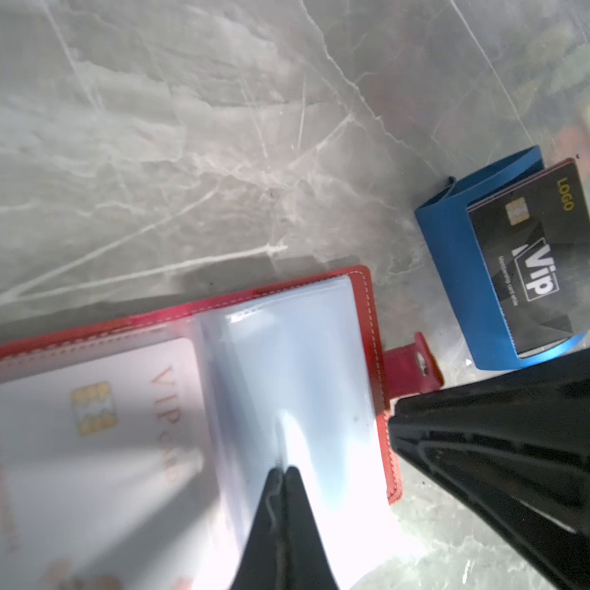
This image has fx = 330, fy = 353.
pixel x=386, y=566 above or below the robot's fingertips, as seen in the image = Below.
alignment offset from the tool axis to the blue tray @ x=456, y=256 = Right 3.4 inches and up 1.1 inches.
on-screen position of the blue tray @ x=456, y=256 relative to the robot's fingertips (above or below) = Above.
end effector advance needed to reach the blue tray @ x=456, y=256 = 3.9 inches.
